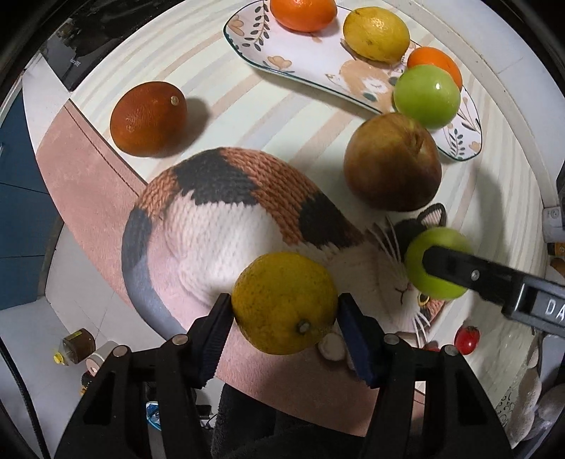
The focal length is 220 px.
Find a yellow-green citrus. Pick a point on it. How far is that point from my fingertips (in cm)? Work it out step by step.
Where the fingertips would meet: at (283, 296), depth ≈ 13.1 cm
Yellow-green citrus: at (285, 303), depth ≈ 9.1 cm
Ahead = object depth - fingertip depth = 9.1 - 13.1 = -4.0 cm
Right of the fingertips ≈ 0.1 cm
Down from the fingertips ≈ -0.8 cm
Straight-line distance = √(ahead² + right² + down²) = √((-4.0)² + 0.1² + (-0.8)²) = 4.1 cm
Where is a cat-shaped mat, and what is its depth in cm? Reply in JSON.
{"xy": [226, 226], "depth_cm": 14.1}
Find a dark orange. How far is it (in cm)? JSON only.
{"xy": [148, 118], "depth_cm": 9.3}
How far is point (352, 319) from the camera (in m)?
0.086
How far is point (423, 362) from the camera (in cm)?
5.8
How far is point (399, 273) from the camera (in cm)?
15.4
